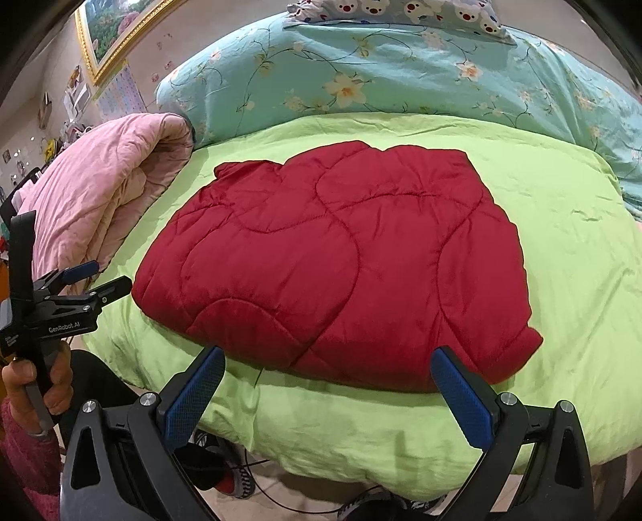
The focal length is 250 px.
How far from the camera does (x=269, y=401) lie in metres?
0.231

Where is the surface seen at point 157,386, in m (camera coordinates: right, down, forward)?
(-0.245, 0.169, 0.270)

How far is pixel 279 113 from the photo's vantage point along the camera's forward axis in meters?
0.598

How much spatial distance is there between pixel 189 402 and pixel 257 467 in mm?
576

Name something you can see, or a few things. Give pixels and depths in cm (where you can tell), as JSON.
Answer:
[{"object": "lime-green bed cover", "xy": [562, 240]}, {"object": "teal floral duvet", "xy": [401, 67], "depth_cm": 42.3}, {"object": "rolled pink quilt", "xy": [108, 188]}, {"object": "red quilted garment", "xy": [341, 261], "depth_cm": 20.3}]

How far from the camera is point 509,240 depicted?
17.7cm

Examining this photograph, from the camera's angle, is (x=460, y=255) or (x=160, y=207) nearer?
(x=460, y=255)

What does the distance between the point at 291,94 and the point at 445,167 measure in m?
0.515

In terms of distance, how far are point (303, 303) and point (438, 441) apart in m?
0.166

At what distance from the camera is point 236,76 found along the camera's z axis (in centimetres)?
50.4

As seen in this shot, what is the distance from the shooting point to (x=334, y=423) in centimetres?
19.3

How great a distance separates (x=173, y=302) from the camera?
0.253 metres

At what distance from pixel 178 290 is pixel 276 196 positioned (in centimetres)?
16.5

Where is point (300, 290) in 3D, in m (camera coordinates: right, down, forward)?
(-0.020, 0.015, 0.198)

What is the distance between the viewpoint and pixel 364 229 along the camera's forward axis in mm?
216

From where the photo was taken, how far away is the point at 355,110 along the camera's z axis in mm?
553

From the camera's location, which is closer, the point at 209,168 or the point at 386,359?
the point at 386,359

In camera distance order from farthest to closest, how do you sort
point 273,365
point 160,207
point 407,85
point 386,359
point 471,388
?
point 160,207, point 407,85, point 273,365, point 386,359, point 471,388
